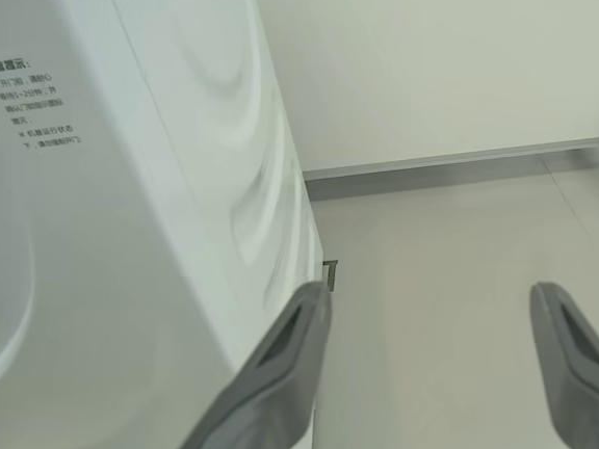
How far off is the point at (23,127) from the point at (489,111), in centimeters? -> 79.0
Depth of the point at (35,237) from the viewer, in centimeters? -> 33.4
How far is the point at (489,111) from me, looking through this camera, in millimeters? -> 907
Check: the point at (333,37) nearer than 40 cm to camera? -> no
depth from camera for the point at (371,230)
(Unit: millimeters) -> 960
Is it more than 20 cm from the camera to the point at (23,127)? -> yes
